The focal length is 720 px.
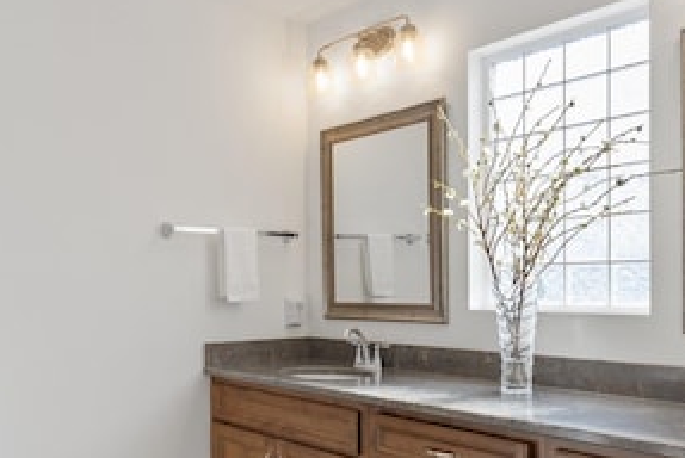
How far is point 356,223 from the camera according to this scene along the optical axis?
3.13 m

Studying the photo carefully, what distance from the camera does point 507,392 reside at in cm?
223

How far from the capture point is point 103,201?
2709 mm

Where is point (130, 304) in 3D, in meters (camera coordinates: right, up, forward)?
(-0.83, -0.30, 2.75)

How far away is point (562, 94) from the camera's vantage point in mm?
2576

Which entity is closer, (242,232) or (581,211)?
(581,211)

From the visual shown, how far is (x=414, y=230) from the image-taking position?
2.89 metres

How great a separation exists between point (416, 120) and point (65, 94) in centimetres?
133

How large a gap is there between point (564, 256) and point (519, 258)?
11.1 inches

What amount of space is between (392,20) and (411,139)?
1.63 feet

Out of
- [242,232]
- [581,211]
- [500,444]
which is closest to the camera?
[500,444]

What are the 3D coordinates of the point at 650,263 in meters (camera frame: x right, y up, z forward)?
(0.90, -0.11, 2.22)

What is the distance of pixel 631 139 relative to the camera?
2.31m

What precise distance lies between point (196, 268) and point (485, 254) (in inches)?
46.7

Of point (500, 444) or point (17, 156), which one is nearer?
point (500, 444)

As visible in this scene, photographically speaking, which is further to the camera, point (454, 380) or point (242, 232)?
point (242, 232)

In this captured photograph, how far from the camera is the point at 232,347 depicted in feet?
10.0

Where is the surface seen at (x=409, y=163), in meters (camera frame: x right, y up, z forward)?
(0.25, 0.25, 2.91)

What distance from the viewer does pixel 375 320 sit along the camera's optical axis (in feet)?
9.87

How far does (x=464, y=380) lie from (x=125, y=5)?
75.8 inches

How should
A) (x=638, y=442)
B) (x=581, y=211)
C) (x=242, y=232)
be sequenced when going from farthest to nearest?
(x=242, y=232)
(x=581, y=211)
(x=638, y=442)

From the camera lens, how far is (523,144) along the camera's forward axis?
2.58 m

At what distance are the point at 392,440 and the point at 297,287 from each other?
1285mm
